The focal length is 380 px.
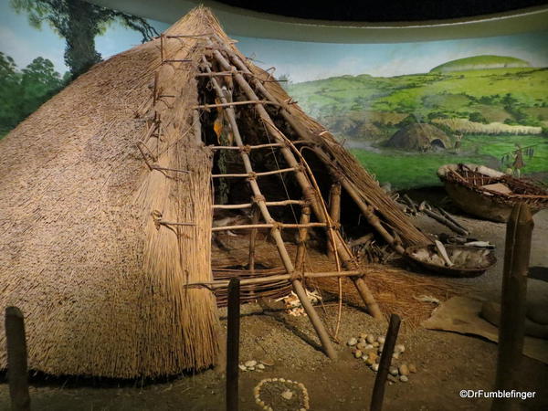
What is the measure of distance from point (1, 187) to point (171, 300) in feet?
5.56

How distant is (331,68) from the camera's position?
259 inches

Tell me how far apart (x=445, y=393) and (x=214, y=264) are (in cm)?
227

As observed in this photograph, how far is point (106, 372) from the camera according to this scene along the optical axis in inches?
75.3

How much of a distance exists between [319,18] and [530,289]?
3879mm

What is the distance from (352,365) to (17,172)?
2.74 metres

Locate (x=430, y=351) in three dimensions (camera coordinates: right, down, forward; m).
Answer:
(1.03, 0.96, 2.50)

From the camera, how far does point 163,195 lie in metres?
2.39

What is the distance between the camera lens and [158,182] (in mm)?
2443

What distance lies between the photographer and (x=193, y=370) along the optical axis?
2154mm

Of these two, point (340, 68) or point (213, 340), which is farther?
point (340, 68)

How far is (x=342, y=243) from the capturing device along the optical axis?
2.84m

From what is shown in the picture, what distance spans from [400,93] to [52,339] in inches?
257

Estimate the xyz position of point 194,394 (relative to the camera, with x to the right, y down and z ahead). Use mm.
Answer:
(-429, 1012, 2041)

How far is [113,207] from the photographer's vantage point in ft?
7.59

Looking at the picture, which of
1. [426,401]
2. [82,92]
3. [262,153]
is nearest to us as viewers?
[426,401]

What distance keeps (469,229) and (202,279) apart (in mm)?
3905

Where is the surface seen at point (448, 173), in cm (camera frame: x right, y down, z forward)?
(250, -45, 543)

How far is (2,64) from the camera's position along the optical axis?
394 cm

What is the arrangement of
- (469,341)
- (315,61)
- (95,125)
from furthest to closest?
(315,61), (95,125), (469,341)

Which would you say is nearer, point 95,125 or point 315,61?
point 95,125

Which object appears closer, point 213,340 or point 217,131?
point 213,340

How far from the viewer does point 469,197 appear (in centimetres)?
512
